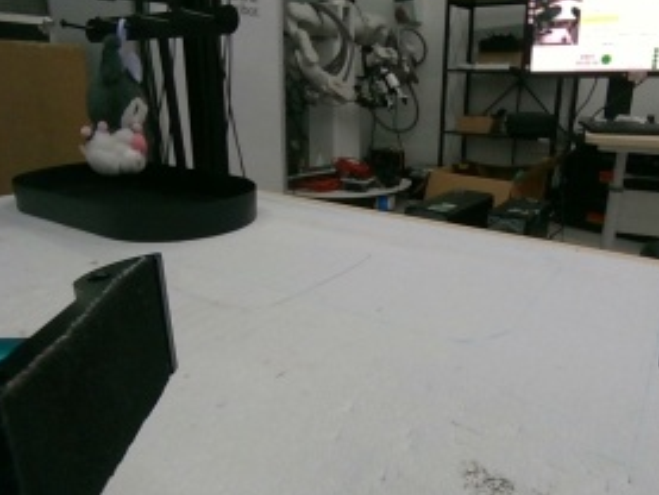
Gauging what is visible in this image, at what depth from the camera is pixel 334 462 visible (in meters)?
0.189

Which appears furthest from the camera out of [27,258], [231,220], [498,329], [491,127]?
[491,127]

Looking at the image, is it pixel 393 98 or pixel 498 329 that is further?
pixel 393 98

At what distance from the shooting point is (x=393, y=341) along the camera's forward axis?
27.4cm

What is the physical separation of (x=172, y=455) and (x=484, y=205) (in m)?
1.747

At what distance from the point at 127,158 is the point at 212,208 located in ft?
0.563

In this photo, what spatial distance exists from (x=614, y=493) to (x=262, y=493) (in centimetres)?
12.0

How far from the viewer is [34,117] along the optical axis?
73.14 inches

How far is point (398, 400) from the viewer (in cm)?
22.3

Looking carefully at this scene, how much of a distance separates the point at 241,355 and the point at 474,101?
10.690 feet

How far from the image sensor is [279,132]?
2.513 metres

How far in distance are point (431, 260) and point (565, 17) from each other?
1.477 metres

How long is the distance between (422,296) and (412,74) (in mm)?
3105

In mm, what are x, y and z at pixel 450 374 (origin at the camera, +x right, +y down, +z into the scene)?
(58, 61, 242)

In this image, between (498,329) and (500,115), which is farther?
(500,115)

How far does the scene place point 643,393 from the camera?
22.1 centimetres

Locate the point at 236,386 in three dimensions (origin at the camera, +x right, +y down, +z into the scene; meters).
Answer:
(-0.042, 0.064, 0.238)

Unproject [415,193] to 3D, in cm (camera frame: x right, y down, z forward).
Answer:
(54.9, -34.0, 327.2)

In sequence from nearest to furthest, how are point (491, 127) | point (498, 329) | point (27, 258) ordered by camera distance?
point (498, 329), point (27, 258), point (491, 127)

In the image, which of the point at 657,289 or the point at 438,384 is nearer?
the point at 438,384

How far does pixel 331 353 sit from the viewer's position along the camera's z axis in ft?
0.865

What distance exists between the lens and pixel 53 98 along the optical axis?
188.9 centimetres

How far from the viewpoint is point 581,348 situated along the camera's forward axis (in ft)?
0.857
